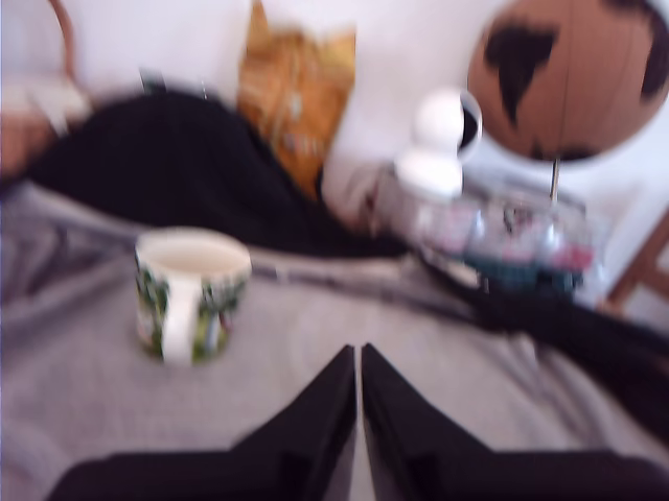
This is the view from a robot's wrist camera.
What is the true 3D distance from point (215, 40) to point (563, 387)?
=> Approximately 599 mm
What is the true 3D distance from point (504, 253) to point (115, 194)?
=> Approximately 461 mm
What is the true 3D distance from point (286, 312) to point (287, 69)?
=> Approximately 353 mm
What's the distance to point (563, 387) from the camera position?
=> Approximately 422 mm
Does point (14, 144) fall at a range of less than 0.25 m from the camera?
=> No
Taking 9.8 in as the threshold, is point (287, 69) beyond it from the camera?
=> Yes
